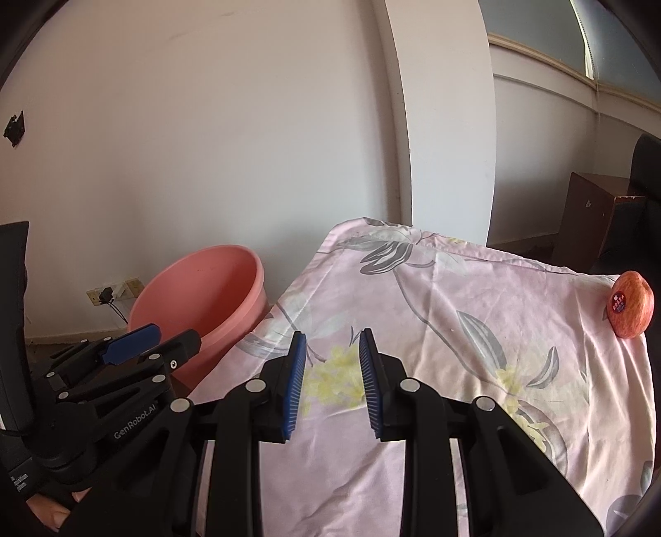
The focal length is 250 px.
The pink floral cloth at [455, 331] and the point at [243, 82] differ in depth, and the closer of them is the pink floral cloth at [455, 331].
The depth of the point at [376, 144] minus the depth of the point at [237, 274] comes out to 218mm.
Measured from the camera, the point at [172, 348] is 127mm away.
